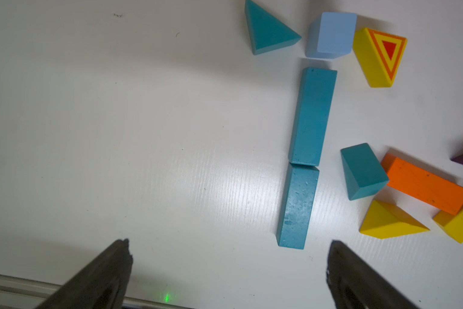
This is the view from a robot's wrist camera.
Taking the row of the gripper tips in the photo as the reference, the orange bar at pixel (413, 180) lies above it.
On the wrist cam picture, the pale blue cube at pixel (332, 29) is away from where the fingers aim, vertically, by 9 centimeters up.
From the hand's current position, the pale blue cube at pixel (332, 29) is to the right.
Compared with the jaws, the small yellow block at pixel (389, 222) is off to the right.
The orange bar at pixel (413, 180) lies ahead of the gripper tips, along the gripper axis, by 10 centimeters.
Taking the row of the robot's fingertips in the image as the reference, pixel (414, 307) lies below it.
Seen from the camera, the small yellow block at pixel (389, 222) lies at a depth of 20 centimeters.
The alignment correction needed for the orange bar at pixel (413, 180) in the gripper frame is 19 centimeters right and 4 centimeters down.
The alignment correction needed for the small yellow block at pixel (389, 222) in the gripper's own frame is 16 centimeters right and 7 centimeters down.
